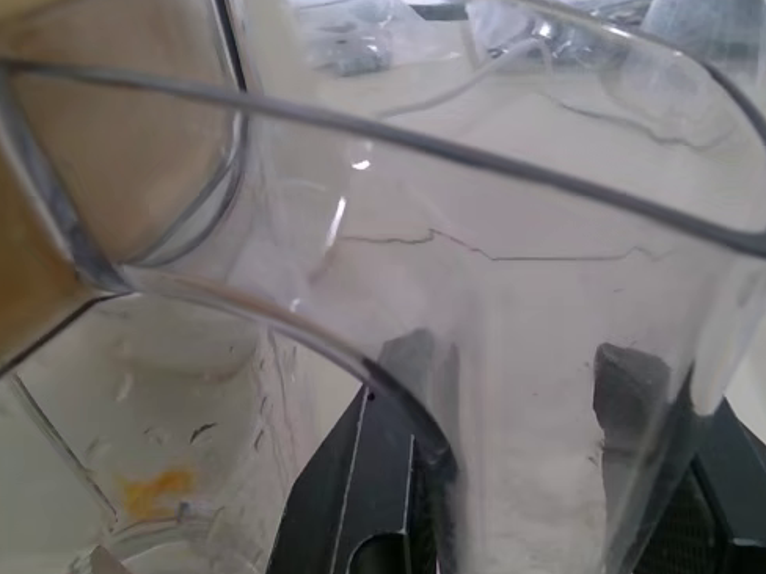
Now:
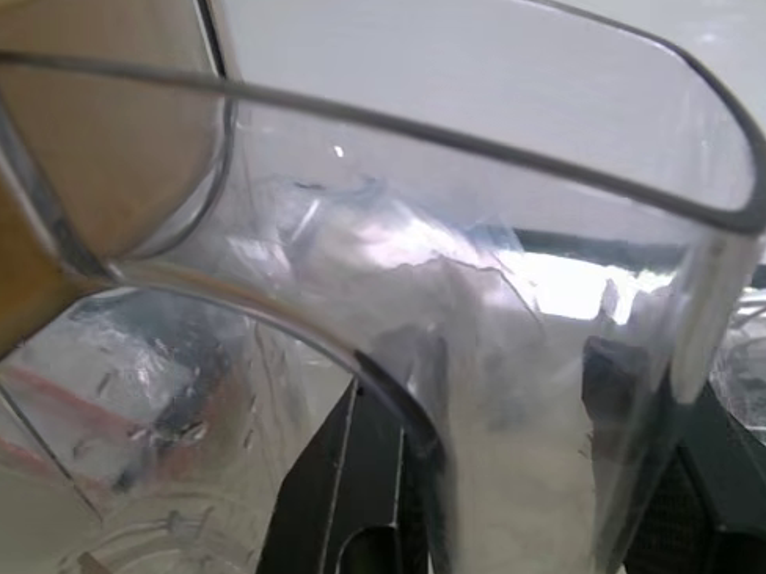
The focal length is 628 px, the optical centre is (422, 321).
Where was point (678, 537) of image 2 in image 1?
on the gripper
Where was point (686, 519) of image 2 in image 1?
on the gripper
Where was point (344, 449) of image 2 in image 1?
on the gripper
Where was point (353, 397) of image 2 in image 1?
on the gripper
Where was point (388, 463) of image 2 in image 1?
on the gripper
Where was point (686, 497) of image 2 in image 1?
on the gripper
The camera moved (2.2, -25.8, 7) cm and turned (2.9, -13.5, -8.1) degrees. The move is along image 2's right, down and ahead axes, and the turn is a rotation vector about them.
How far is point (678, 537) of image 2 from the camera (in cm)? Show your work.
In image 1: it moves with the camera, so can't triangulate
Estimated depth ≈ 6.3 cm
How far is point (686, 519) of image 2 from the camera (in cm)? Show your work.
In image 1: it moves with the camera, so can't triangulate
Estimated depth ≈ 6.2 cm
